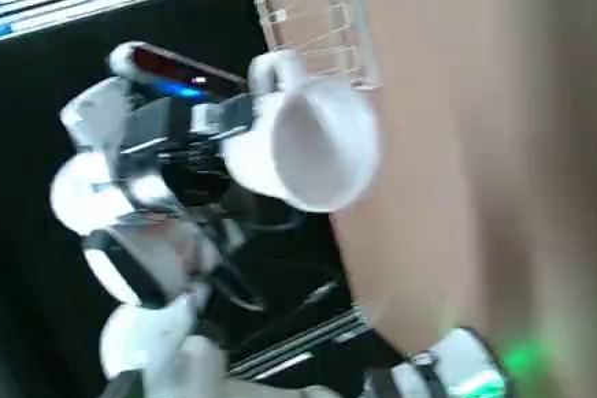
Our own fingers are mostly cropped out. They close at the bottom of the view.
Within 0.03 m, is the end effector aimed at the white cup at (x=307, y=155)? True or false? False.
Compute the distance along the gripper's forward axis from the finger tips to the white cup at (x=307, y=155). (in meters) 0.203 m.
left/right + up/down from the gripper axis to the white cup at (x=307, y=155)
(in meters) 0.021 m right, 0.061 m up.
